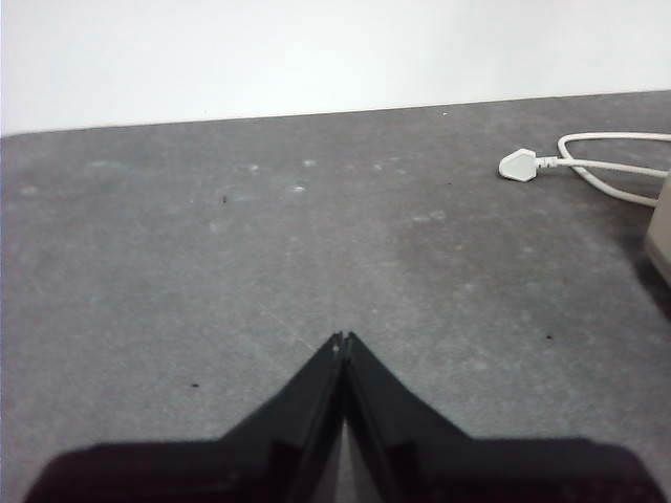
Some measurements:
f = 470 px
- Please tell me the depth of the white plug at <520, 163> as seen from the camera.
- 504 mm
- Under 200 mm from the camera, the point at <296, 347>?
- no
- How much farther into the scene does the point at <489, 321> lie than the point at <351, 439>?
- 202 mm
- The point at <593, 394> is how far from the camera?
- 267 mm
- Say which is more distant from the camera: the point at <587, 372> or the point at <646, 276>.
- the point at <646, 276>
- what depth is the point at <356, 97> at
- 739 mm
